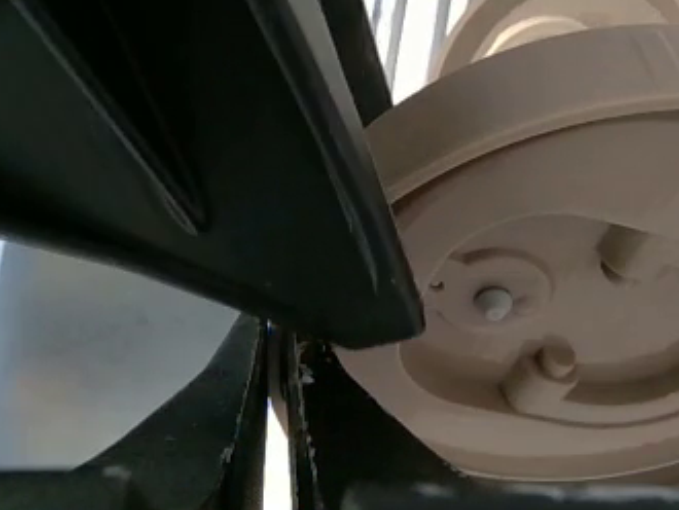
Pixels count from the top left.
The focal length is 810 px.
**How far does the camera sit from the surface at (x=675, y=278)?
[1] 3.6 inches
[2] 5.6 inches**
[2] 5.6 inches

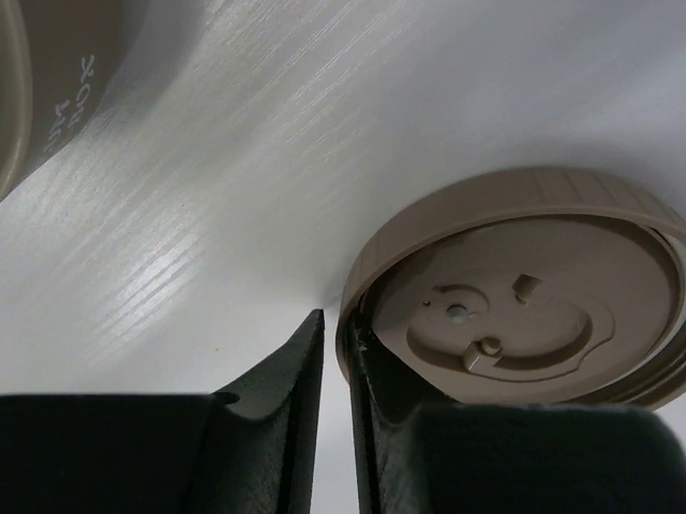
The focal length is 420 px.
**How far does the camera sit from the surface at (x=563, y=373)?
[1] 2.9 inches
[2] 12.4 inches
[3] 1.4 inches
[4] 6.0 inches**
[4] 6.0 inches

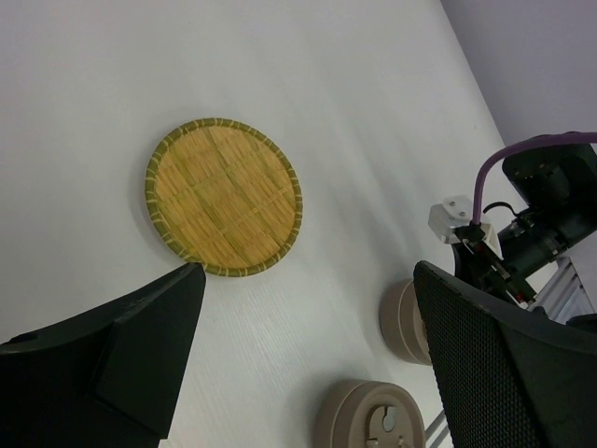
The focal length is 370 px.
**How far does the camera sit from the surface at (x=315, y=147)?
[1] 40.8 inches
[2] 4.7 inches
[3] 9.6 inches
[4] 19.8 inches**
[4] 19.8 inches

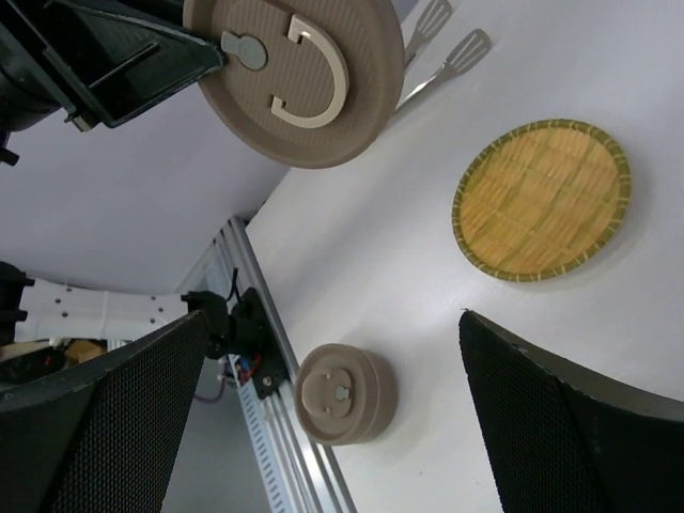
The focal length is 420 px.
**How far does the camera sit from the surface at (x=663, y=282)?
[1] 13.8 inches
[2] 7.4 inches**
[1] 13.8 inches

